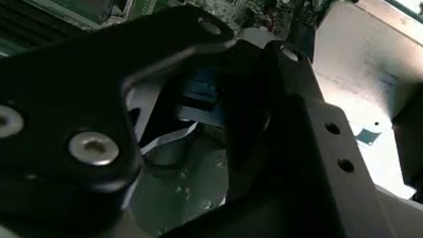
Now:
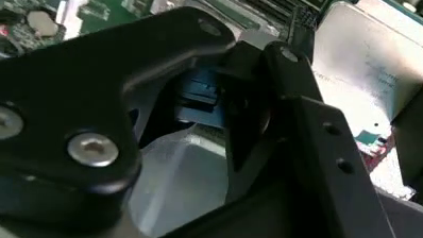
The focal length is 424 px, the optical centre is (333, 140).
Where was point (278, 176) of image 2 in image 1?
on the gripper
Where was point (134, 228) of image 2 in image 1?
on the gripper
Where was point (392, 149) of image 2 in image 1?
hidden
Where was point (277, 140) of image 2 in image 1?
on the gripper
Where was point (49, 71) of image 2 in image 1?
on the gripper
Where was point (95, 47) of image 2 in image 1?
on the gripper
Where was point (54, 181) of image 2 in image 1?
on the gripper
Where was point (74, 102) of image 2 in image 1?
on the gripper
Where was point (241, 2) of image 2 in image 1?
out of view
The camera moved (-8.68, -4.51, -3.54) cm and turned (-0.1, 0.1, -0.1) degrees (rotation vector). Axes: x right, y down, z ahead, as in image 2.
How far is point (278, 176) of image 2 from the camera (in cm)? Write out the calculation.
Match in image 1: it moves with the camera, so can't triangulate
Estimated depth ~ 8.7 cm
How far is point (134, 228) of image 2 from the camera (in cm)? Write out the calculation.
Match in image 1: it moves with the camera, so can't triangulate
Estimated depth ~ 6.9 cm
